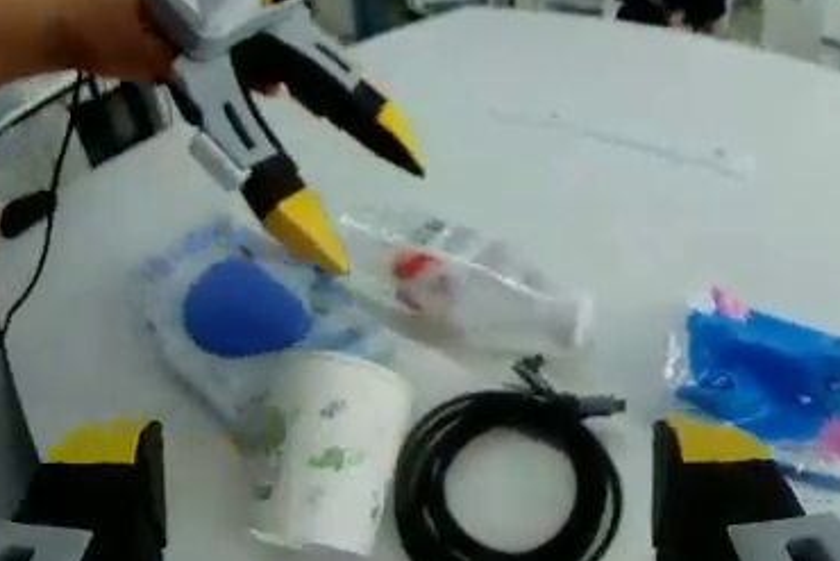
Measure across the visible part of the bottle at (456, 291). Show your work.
Real span ≈ 6.2 cm
Opposite edges: (440, 330), (482, 234)
Span in the image = sqrt((482 - 440)^2 + (330 - 234)^2) = 105 px
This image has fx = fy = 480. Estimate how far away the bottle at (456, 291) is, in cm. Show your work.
Depth = focal length * real span / span in the image = 480 * 6.2 / 105 = 28.3 cm
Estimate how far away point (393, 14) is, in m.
3.465
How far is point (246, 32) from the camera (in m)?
0.217
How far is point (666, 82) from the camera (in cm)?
60.8
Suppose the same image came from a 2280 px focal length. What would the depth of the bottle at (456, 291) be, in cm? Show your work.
Depth = focal length * real span / span in the image = 2280 * 6.2 / 105 = 134.6 cm
